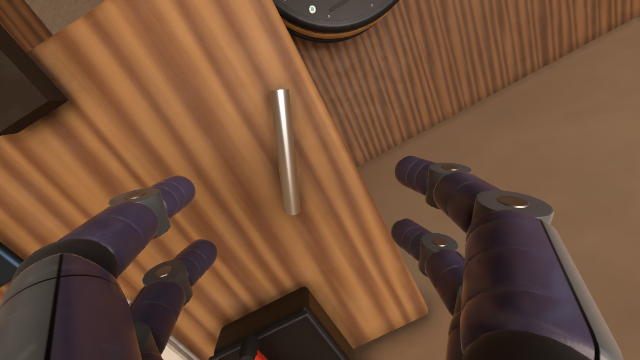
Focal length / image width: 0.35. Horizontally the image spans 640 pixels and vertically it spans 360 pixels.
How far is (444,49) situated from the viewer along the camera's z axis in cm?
102.0

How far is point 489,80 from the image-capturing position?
108.2 cm

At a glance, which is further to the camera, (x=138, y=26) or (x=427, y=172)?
(x=138, y=26)

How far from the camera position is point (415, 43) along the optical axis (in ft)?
3.286

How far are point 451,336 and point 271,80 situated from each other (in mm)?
269

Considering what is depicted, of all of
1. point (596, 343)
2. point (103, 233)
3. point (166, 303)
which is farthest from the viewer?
point (166, 303)

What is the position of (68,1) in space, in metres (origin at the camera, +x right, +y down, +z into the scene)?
(-0.882, -0.626, 0.836)

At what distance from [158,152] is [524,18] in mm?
1435

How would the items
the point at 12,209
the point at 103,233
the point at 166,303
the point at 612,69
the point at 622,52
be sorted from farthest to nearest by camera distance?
the point at 622,52
the point at 612,69
the point at 12,209
the point at 166,303
the point at 103,233

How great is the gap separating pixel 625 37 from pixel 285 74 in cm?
147.8

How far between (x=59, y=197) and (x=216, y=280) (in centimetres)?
21.8

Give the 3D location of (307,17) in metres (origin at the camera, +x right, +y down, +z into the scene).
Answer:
(-0.037, -0.485, 0.712)

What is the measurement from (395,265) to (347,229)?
10.6 centimetres

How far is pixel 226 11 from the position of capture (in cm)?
24.3

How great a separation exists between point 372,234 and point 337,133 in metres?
0.158

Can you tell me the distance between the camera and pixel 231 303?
14.63 inches

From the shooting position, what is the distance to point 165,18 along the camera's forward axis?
24.1 cm

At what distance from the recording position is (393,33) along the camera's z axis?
98.1 centimetres

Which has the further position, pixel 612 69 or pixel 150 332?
pixel 612 69

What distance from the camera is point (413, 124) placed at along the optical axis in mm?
1119

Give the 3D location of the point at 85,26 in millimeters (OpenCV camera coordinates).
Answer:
(-233, -152, 237)

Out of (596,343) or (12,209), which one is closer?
(596,343)

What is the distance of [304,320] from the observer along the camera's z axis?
0.331 metres
